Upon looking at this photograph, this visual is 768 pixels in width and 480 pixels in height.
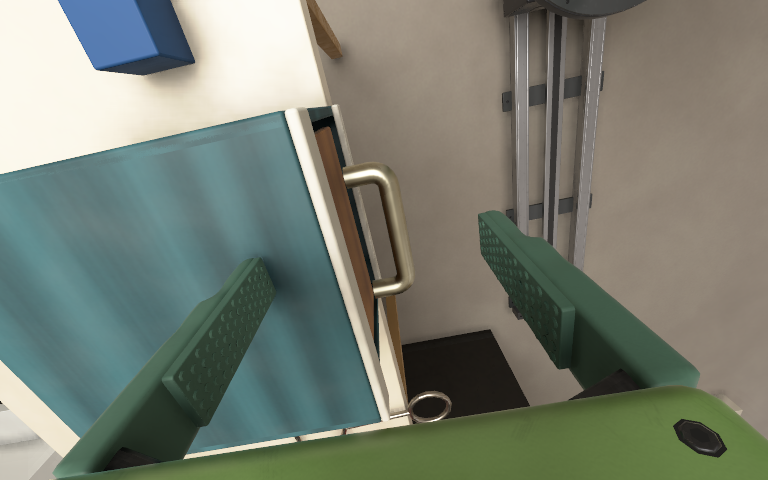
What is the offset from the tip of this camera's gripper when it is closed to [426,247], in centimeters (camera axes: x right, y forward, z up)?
(17.8, 106.8, -2.3)

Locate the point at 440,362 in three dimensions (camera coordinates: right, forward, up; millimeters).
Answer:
(244, 1291, -528)

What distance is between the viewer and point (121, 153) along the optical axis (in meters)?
0.125

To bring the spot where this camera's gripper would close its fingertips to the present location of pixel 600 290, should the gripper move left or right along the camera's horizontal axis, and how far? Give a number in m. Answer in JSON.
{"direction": "right", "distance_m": 0.062}

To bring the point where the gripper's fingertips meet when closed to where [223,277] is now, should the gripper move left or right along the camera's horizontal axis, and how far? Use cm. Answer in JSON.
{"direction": "left", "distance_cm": 7.5}

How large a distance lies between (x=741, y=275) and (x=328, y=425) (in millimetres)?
1973

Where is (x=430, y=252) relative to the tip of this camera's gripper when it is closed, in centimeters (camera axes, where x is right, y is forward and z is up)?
(19.6, 107.8, -4.4)

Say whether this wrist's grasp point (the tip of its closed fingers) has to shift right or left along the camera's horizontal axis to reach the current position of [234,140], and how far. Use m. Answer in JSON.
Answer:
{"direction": "left", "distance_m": 0.056}

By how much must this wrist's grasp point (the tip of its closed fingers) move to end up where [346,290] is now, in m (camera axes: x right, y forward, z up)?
(-0.014, 0.012, -0.019)

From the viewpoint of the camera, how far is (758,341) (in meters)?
1.499

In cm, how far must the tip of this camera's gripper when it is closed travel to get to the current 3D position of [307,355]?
7.8

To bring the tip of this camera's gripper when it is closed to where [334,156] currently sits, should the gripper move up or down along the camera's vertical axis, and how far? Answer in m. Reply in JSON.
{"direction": "up", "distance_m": 0.074}

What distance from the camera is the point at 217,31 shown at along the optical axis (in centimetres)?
24.8

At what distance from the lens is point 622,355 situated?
60 millimetres

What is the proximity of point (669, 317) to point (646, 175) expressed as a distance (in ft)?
2.521

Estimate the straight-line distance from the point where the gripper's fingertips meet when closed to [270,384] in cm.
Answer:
11.1

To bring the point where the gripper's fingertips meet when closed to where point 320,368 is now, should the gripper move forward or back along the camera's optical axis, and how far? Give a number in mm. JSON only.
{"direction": "forward", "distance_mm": 35}

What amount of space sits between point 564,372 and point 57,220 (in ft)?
6.252

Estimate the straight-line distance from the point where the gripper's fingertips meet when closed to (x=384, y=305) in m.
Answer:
1.215

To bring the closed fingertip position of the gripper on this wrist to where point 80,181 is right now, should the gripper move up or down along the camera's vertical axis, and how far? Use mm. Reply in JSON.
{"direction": "up", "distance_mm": 33}
